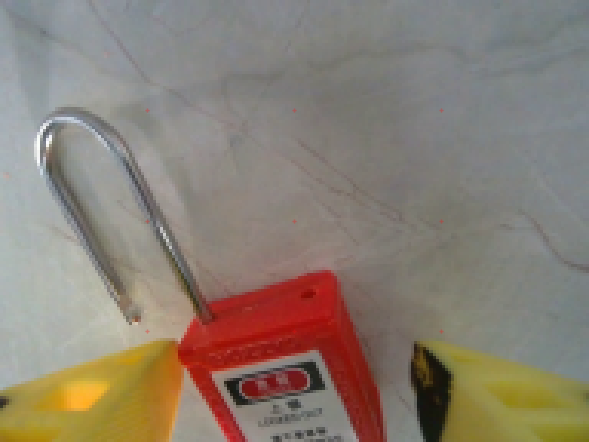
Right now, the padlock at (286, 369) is 13 mm from the gripper tips.
